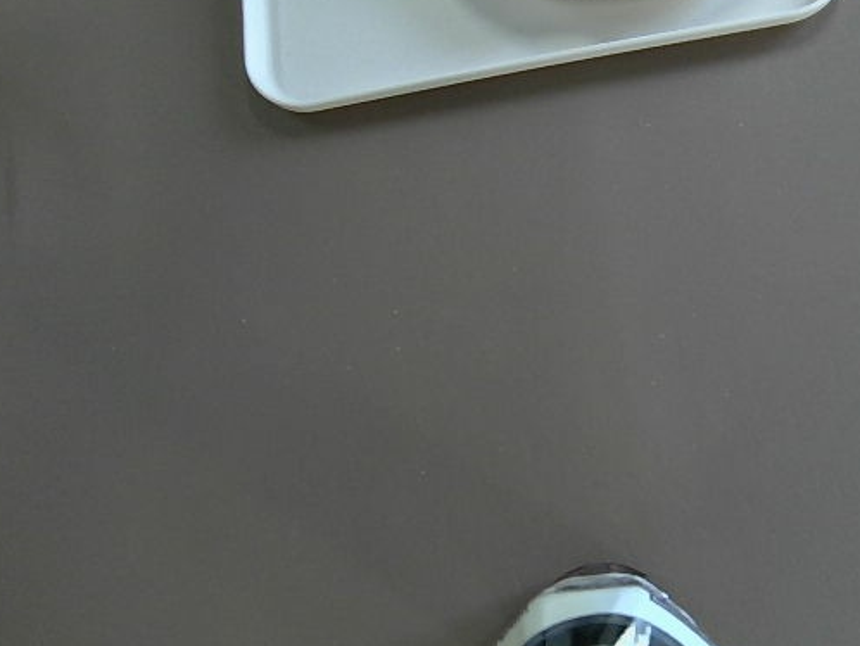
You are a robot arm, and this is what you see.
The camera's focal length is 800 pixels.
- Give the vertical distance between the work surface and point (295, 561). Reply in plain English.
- It's 0in up.
